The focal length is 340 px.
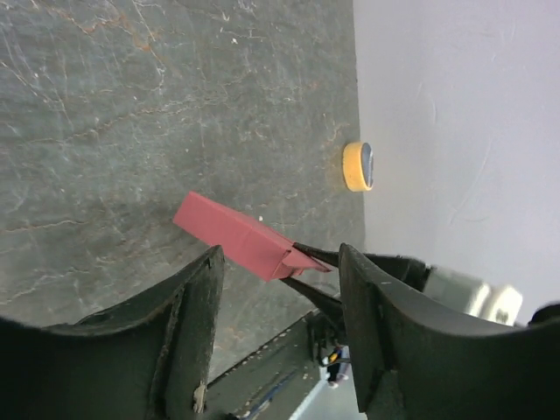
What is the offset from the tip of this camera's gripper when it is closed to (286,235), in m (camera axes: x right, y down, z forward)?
(0.004, 0.015, 0.321)

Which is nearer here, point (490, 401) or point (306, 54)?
point (490, 401)

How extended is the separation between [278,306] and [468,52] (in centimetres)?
68.5

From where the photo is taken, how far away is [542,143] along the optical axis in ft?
2.246

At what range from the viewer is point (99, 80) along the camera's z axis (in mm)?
236

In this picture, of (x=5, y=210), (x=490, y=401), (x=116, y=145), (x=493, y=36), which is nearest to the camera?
(x=490, y=401)

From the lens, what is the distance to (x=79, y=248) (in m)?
0.219

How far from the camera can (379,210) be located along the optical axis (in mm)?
843

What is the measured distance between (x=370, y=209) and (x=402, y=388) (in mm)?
804

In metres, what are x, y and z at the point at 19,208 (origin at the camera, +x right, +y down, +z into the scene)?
(-0.149, -0.001, 0.191)

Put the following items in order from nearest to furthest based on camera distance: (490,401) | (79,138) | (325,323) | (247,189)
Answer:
(490,401)
(79,138)
(247,189)
(325,323)

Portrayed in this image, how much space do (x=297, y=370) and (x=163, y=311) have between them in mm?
438

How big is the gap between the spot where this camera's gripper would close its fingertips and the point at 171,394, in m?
0.075

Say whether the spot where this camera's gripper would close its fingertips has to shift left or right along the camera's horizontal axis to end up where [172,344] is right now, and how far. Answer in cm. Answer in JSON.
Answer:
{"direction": "left", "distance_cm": 2.5}

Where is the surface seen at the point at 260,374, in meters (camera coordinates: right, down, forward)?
(-0.029, 0.191, 0.397)

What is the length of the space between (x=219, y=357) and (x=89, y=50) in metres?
0.283

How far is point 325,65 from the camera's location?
632 mm

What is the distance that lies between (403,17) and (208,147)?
0.698 metres

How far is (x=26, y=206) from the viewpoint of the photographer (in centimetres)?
19.4

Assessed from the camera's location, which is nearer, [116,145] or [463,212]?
[116,145]

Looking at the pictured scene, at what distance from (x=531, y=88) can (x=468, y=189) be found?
0.230m

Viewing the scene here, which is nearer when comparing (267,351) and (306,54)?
(267,351)

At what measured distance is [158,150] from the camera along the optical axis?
11.03 inches

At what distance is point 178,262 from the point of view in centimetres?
29.4

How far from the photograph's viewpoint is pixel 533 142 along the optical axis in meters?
0.691

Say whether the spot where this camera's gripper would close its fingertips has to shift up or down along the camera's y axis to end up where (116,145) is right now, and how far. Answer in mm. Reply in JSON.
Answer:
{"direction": "up", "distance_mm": 67}

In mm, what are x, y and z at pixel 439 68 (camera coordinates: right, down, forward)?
(346, -319, 764)
